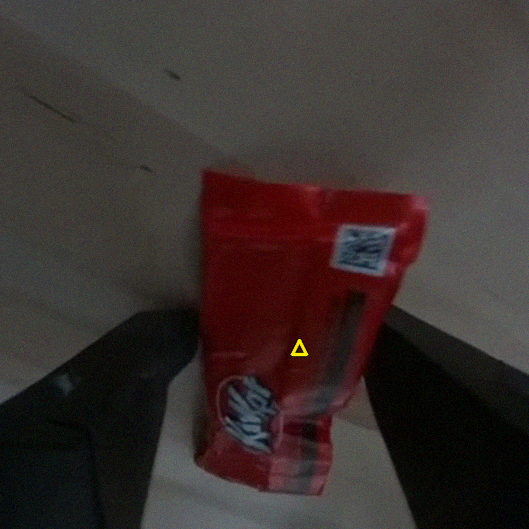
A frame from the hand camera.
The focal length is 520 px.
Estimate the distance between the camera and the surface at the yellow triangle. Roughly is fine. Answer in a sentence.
The depth of the surface at the yellow triangle is 9 centimeters.
